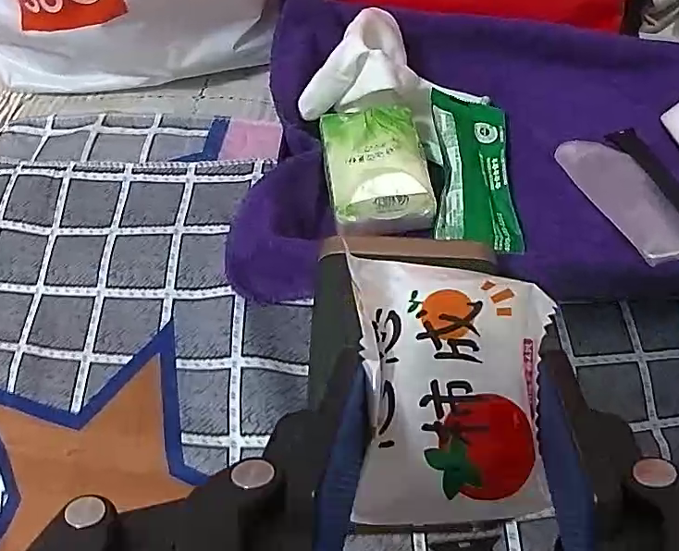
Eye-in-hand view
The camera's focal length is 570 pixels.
Find the distance between the glossy snack packet at x=451, y=395 and the camera. I need it in m. The depth is 0.11 metres.
If I'm looking through this camera, how far away is point x=466, y=136? I need it in m. Somewhere near 0.33 metres.
Distance of the glossy snack packet at x=451, y=395 relative to point x=613, y=300? I need it in m. About 0.23 metres, straight-line.
Which has more distance from the camera: point x=424, y=325 or point x=334, y=525? I think point x=424, y=325.
How far does point x=102, y=44 lie from the point of view of this shot? I need it in m. I'd say 0.32 metres.
What's the as-the-crow-flies distance from point x=539, y=445 to point x=466, y=136? I need it in m. My estimate is 0.26 metres.
Along the viewing direction, how far away is point x=539, y=445? I need it in m. I'd say 0.10 metres.
